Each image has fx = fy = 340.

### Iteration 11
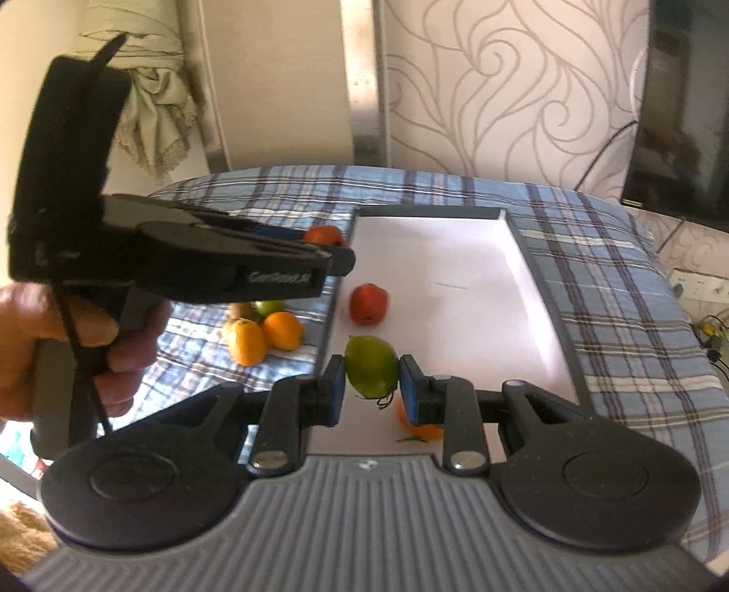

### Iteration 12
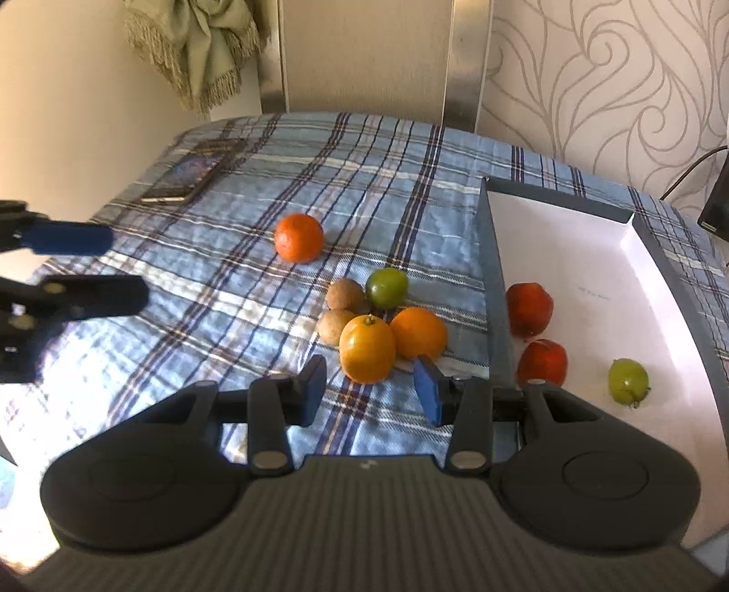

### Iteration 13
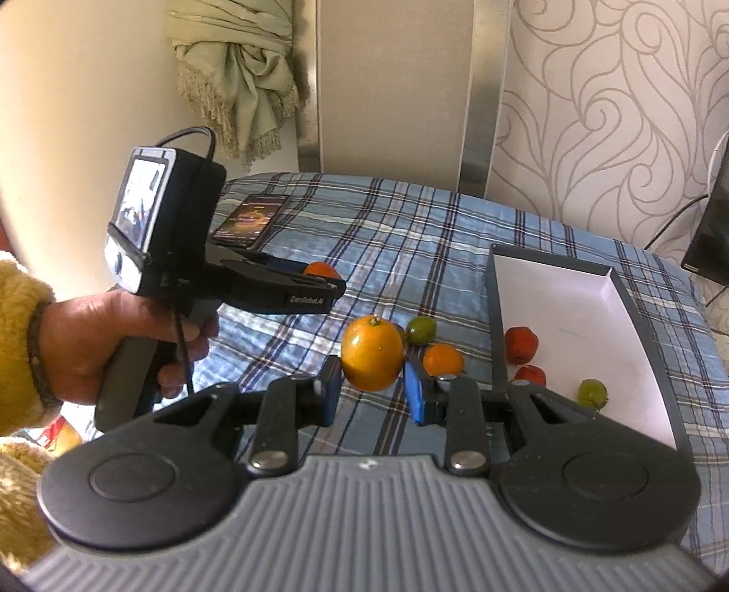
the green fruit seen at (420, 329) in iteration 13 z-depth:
29.6 cm
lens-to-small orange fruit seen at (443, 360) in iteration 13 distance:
26.4 cm
